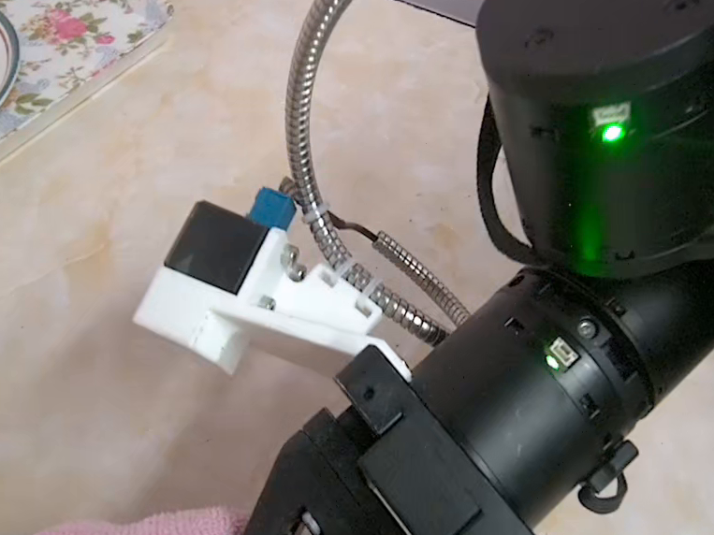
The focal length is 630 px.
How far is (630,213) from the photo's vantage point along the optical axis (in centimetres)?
15.7

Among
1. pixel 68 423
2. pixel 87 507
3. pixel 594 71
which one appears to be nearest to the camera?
pixel 594 71

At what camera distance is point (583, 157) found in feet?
0.491

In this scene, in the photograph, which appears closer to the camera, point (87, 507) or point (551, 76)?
point (551, 76)

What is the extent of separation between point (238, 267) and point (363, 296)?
43 millimetres

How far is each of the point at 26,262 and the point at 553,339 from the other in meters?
0.308

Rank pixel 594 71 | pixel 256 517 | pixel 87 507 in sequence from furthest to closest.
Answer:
pixel 87 507 > pixel 256 517 > pixel 594 71

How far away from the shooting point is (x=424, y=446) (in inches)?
5.73

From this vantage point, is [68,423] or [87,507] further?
[68,423]

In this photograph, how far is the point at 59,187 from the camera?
39.8cm

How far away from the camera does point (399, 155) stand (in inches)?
17.22

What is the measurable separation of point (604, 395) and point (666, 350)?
22 mm

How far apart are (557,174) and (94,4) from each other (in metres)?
0.478

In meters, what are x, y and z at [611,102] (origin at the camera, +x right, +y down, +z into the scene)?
(0.054, -0.032, 0.137)

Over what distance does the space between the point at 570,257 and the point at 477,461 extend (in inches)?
2.29

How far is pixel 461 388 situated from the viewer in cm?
17.5

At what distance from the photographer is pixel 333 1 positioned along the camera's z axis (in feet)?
0.525

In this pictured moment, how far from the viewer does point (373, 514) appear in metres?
0.161

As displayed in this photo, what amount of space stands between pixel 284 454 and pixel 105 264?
0.234 metres

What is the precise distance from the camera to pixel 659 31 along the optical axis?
133mm

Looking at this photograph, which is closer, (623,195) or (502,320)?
(623,195)

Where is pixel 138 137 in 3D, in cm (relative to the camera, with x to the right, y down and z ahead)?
(-14.8, -8.1, 43.3)

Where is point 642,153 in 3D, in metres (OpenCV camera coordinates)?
(0.065, -0.023, 0.146)
